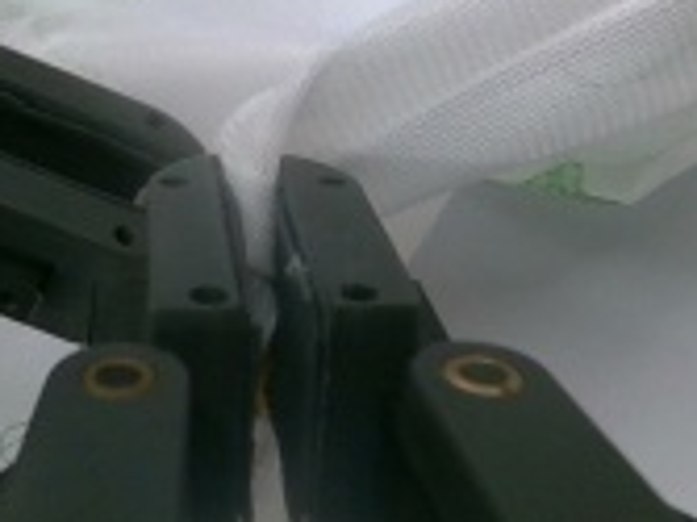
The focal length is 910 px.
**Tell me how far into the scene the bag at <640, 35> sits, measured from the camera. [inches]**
~4.6 in

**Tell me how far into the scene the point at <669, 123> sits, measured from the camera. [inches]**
~5.2 in

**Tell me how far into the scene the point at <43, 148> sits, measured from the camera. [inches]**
~5.8 in

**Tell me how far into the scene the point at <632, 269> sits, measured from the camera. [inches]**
~6.6 in

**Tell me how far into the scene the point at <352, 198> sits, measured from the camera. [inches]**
~3.9 in

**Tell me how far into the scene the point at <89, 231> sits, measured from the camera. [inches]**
~4.8 in

